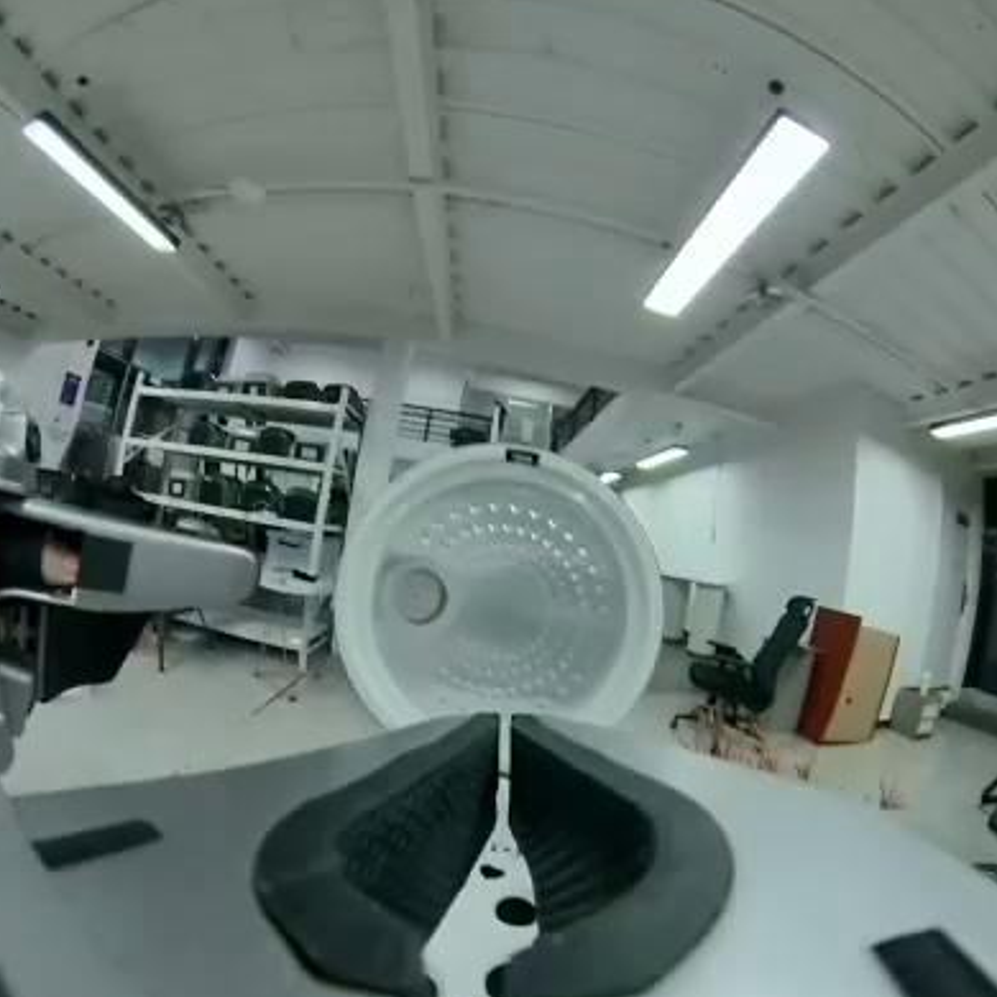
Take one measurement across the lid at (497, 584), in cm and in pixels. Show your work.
Actual size ≈ 25.9 cm
Endpoints: (338, 586), (657, 582)
Apparent size = √((657 − 338)² + (586 − 582)²) = 319 px
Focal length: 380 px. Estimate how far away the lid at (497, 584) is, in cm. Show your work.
Depth = focal length × actual size / apparent size = 380 × 25.9 / 319 = 30.9 cm
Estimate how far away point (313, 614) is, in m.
2.562
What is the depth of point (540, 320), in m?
2.834
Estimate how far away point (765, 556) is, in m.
3.215
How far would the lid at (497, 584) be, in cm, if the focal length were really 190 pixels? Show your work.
Depth = focal length × actual size / apparent size = 190 × 25.9 / 319 = 15.4 cm
